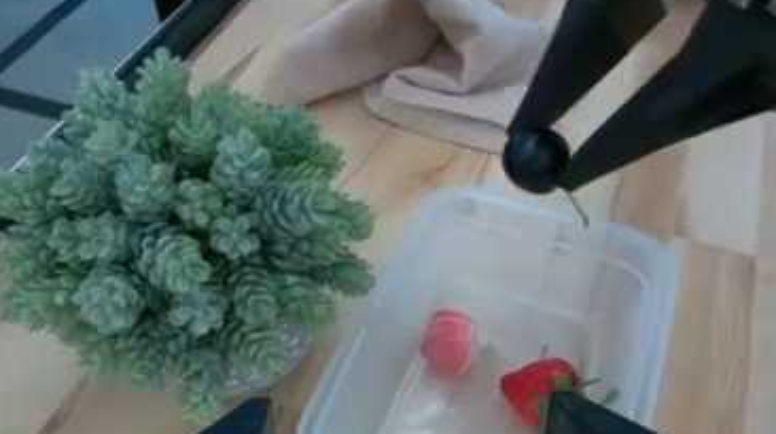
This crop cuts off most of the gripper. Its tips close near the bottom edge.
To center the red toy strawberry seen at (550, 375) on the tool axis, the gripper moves 0.080 m right and 0.076 m down.
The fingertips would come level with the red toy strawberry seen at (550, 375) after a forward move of 0.175 m.
